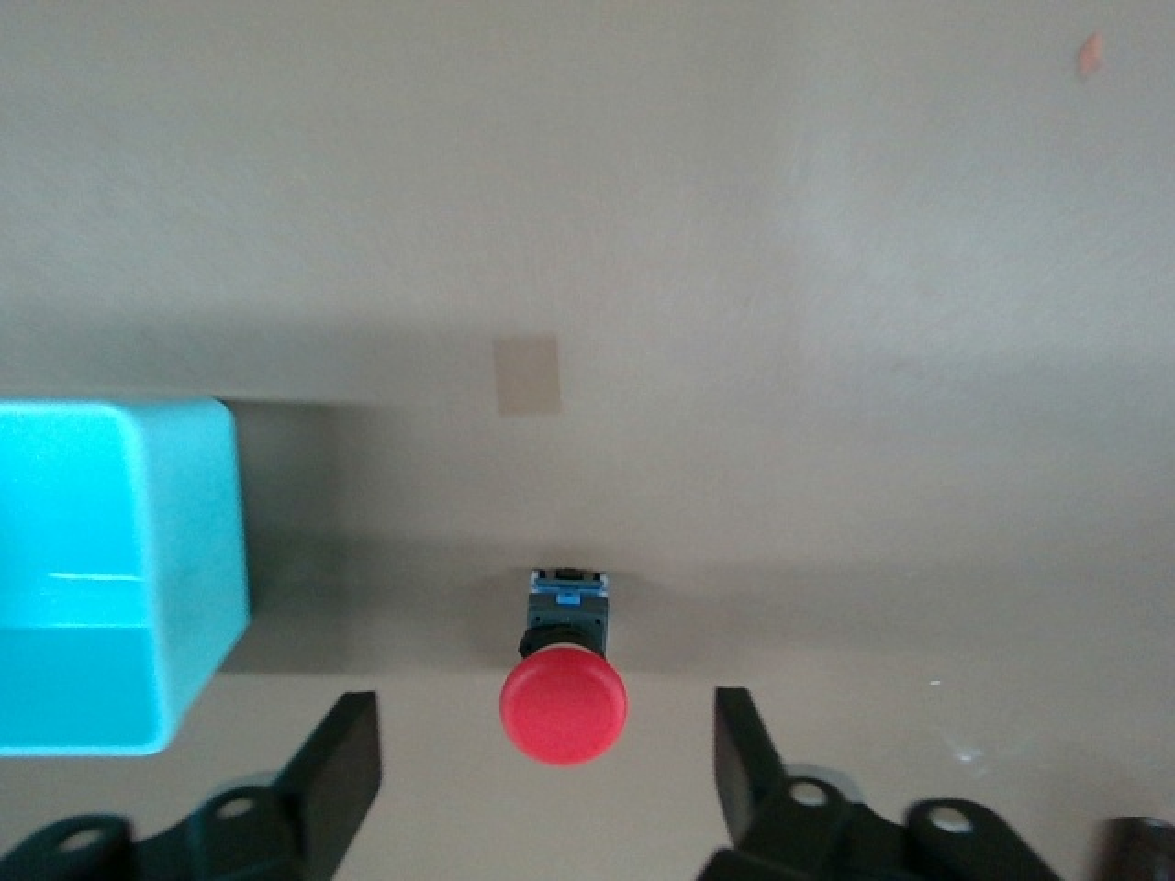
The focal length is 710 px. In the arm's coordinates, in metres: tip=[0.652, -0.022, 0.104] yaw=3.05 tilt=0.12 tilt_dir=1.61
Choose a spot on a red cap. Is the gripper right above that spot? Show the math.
Red cap: at (566, 707)
Going straight down, the gripper lands at: (561, 548)
Offset right in the picture ≈ 0.003 m
Offset up in the picture ≈ -0.023 m
Picture right, in the arm's axes = (cos(yaw), sin(yaw)) = (cos(3.05), sin(3.05)) = (-0.996, 0.091)
Picture up, in the arm's axes = (-sin(yaw), cos(yaw)) = (-0.091, -0.996)
Move = offset right × picture right + offset up × picture up = 0.003 × (-0.996, 0.091) + (-0.023) × (-0.091, -0.996) = (-0.001, 0.023) m
New position = tip + move = (0.652, -0.022) + (-0.001, 0.023) = (0.651, 0.001) m
Distance to move = √((-0.001)² + 0.023²) = 0.023 m
Lined up (within 0.02 m)? 0.023 ≥ 0.02, so no
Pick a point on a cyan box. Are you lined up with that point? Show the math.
Cyan box: at (111, 580)
Going straight down, the gripper lands at: (561, 548)
Offset right in the picture ≈ -0.176 m
Offset up in the picture ≈ -0.009 m
Picture right, in the arm's axes = (cos(yaw), sin(yaw)) = (cos(3.05), sin(3.05)) = (-0.996, 0.091)
Picture up, in the arm's axes = (-sin(yaw), cos(yaw)) = (-0.091, -0.996)
Move = offset right × picture right + offset up × picture up = -0.176 × (-0.996, 0.091) + (-0.009) × (-0.091, -0.996) = (0.176, -0.007) m
New position = tip + move = (0.652, -0.022) + (0.176, -0.007) = (0.828, -0.029) m
Distance to move = √(0.176² + (-0.007)²) = 0.176 m
Lined up (within 0.02 m)? 0.176 ≥ 0.02, so no
